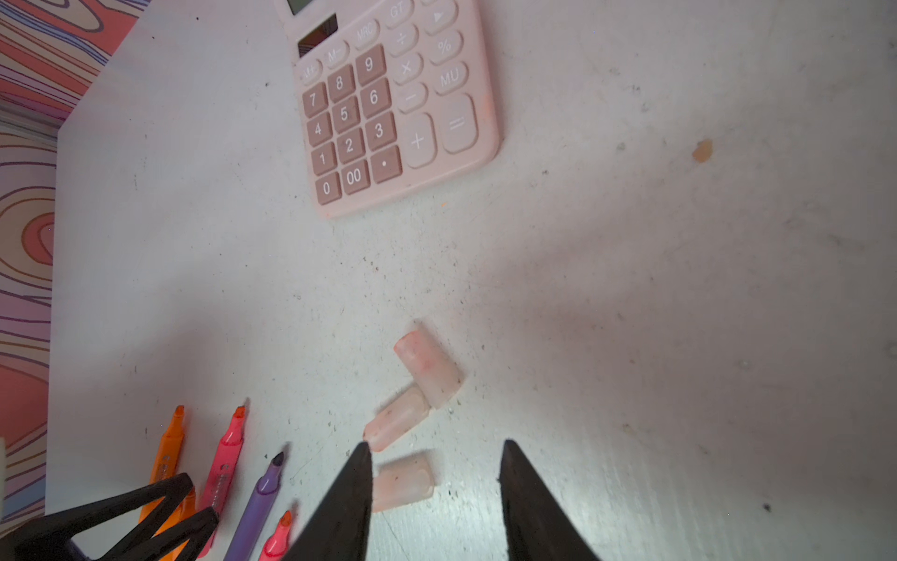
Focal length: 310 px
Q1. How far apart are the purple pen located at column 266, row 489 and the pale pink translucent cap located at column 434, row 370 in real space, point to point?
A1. 5.8 inches

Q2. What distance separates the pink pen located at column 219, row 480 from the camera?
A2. 9.2 inches

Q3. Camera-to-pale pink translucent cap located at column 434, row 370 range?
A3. 6.0 inches

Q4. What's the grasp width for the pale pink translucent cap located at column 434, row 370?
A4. 0.7 inches

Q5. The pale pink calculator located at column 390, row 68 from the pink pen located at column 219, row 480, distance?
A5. 11.2 inches

